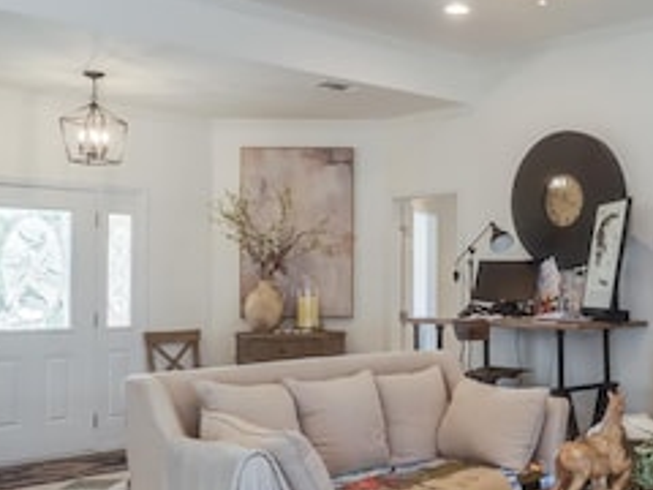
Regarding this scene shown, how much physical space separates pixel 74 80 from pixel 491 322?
122 inches

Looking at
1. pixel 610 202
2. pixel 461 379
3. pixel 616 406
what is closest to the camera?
pixel 616 406

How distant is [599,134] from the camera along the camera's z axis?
5698 mm

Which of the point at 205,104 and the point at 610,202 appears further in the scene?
the point at 205,104

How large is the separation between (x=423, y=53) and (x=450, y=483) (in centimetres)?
342

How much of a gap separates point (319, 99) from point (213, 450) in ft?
12.2

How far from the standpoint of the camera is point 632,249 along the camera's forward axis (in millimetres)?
5458

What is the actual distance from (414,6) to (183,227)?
3017mm

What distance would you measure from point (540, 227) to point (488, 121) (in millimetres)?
961

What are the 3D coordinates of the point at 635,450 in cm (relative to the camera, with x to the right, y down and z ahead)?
(105, 70, 291)

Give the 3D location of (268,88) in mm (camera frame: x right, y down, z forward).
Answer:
(-350, -1034, 6216)

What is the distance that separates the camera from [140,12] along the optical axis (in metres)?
5.01

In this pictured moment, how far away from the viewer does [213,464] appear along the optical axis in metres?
3.27

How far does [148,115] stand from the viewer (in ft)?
24.2

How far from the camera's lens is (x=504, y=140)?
637 cm

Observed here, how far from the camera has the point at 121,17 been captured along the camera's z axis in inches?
195

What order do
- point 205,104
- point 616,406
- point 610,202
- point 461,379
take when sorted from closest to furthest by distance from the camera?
point 616,406 → point 461,379 → point 610,202 → point 205,104

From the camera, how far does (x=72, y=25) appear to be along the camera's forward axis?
4.86 meters

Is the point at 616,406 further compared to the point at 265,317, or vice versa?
the point at 265,317

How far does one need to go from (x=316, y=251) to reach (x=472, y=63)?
2051mm

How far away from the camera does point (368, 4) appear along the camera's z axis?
5.32m

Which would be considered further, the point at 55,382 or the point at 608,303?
the point at 55,382

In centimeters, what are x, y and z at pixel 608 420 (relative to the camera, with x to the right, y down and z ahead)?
(94, 59, 286)
